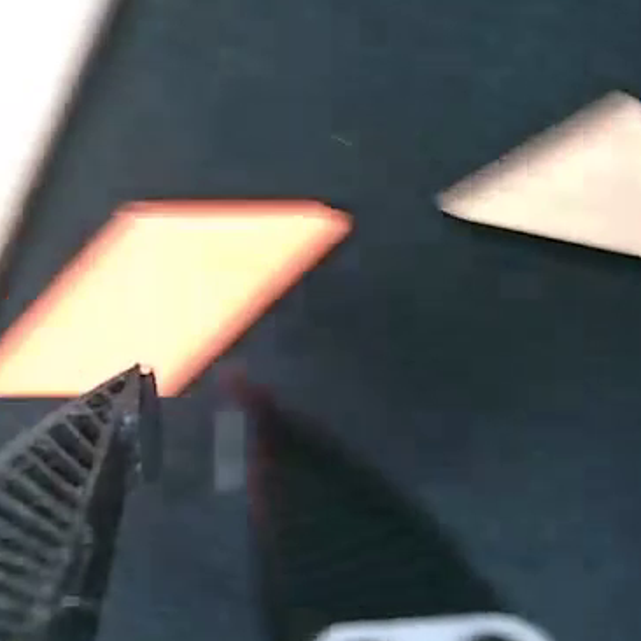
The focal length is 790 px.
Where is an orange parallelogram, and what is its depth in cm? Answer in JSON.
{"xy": [156, 289], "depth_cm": 15.2}
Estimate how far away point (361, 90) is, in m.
0.140
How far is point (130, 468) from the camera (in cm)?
12.1
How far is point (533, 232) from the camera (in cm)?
14.7
